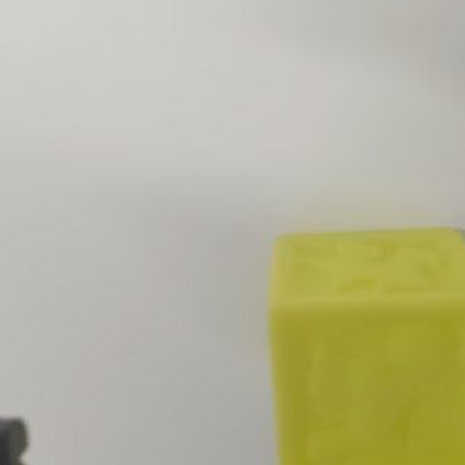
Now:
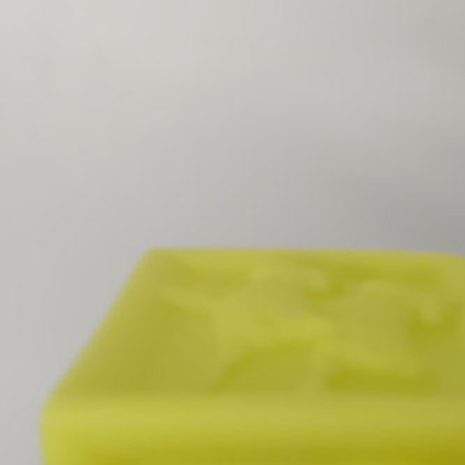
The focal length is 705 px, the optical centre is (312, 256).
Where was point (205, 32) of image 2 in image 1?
[166, 103]
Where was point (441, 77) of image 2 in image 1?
out of view
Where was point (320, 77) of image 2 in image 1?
[369, 165]
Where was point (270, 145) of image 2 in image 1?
hidden
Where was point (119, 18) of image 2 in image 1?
[13, 90]
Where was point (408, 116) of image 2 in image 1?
out of view
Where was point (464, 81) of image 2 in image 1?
out of view
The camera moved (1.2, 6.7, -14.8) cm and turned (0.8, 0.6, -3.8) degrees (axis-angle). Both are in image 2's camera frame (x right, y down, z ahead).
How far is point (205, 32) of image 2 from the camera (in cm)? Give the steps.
Same point in image 1: (166, 103)
Lens distortion: small
Corrected for the turn = (166, 103) rotated by (-0.8, -0.6, 3.8) degrees = (169, 103)
Disparity in y = 103 - 32 = 71 px
Pixels from centre = 103 - 256 = -153 px
Depth = (focal length * move down - pixels from centre * move ahead) / disparity = (705 * 6.7 - (-153) * (-14.8)) / 71 = (4723.5 - 2264.4) / 71 = 2459.1 / 71 = 34.6 cm
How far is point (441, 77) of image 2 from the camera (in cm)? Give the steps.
Same point in image 1: out of view, so can't triangulate
Depth by eye: about 35.0 cm
